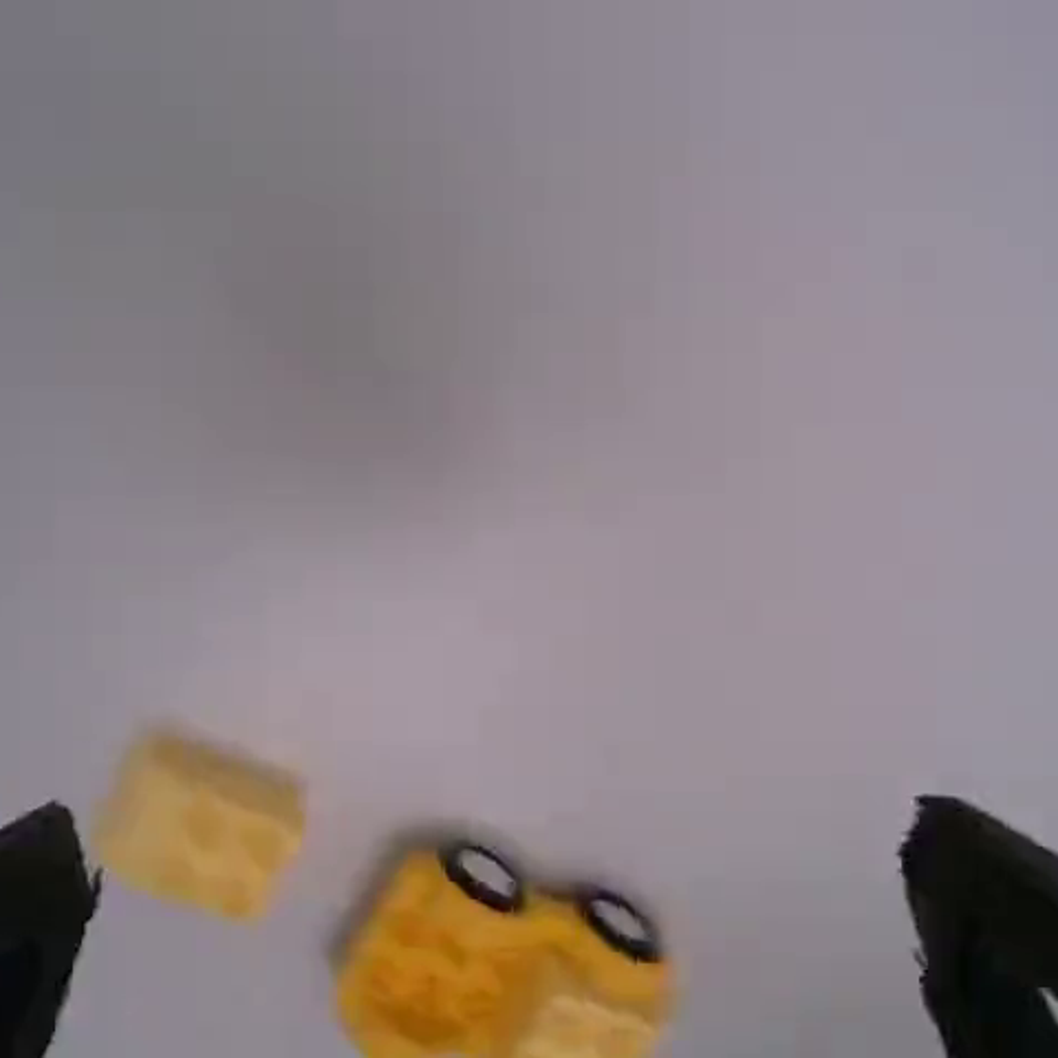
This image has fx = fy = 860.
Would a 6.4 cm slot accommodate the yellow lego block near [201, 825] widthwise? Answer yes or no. Yes
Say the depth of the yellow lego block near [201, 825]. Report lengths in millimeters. 219 mm
